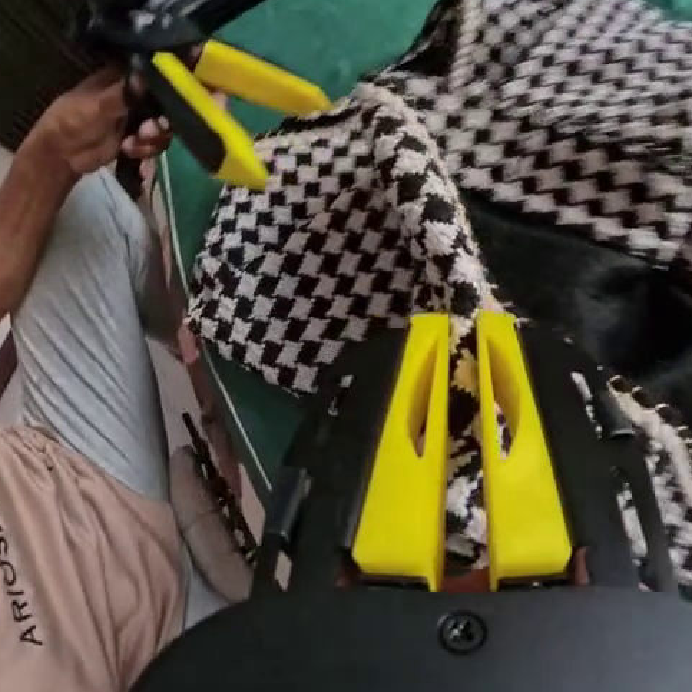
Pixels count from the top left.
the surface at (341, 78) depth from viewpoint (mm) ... 470
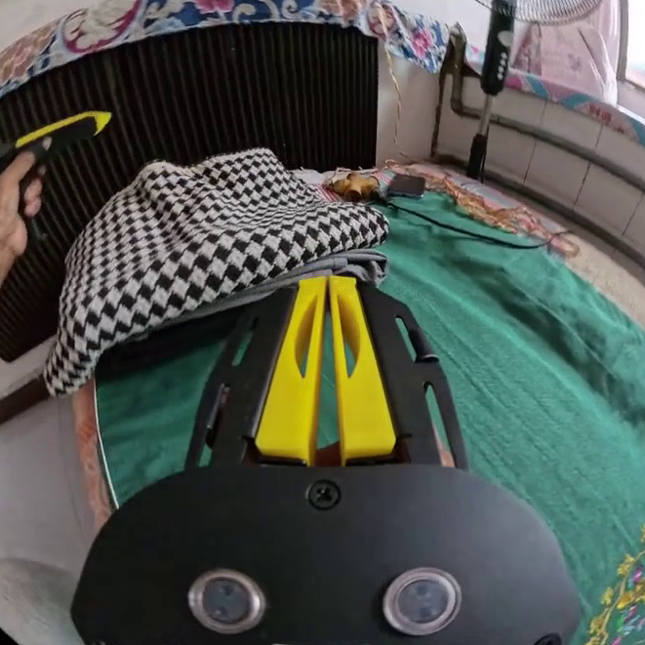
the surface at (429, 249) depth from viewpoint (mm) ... 586
